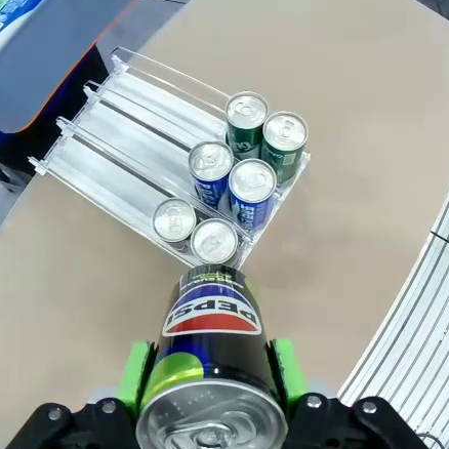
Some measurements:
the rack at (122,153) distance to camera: 57 cm
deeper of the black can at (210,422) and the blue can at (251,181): the blue can
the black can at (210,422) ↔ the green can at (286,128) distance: 37 cm
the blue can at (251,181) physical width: 4 cm
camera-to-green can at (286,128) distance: 40 cm
